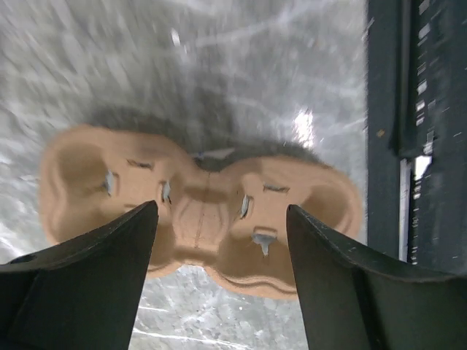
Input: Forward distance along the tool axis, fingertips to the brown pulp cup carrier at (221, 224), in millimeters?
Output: 17 mm
